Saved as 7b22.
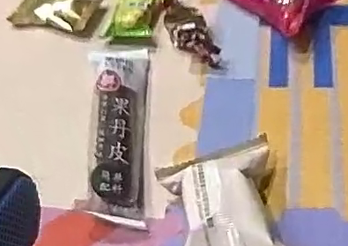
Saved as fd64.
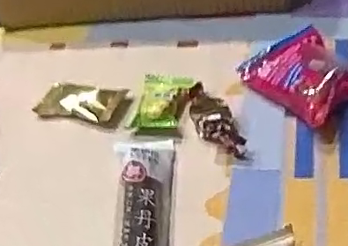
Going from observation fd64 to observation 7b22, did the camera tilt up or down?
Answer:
Down.
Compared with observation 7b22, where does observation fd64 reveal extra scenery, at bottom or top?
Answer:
Top.
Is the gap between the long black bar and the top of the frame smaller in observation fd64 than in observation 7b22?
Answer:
No.
